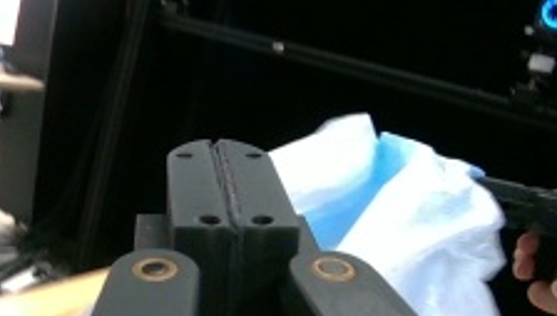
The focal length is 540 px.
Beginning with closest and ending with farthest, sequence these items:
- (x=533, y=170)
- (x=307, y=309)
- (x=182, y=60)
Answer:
(x=307, y=309)
(x=533, y=170)
(x=182, y=60)

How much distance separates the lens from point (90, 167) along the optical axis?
1.771 metres

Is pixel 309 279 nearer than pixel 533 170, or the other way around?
pixel 309 279

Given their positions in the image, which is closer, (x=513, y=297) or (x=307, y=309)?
(x=307, y=309)

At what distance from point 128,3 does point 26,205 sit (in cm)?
86.6

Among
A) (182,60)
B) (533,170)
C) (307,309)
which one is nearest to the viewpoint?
(307,309)

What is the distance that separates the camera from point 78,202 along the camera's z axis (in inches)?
71.76

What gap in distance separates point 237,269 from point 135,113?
5.417 ft

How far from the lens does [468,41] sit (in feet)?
4.233

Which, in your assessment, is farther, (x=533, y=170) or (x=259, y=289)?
(x=533, y=170)

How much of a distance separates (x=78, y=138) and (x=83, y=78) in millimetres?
212

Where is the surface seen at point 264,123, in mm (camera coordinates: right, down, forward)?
(-45, -94, 1522)

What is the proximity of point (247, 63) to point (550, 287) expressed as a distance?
4.222ft

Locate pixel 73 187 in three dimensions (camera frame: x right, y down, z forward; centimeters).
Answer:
(-72.5, 10.3, 181.7)

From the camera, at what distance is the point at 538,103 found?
1.182 m

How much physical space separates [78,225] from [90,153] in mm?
277

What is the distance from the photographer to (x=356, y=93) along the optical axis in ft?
4.492

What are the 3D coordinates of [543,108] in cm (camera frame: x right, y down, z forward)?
(50.6, -9.2, 117.1)

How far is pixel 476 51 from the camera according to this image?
1279 millimetres

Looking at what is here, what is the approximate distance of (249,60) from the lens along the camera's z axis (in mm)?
1551

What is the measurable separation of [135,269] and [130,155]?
1.703 metres

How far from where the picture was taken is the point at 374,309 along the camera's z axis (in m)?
0.071

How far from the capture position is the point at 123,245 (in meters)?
1.813
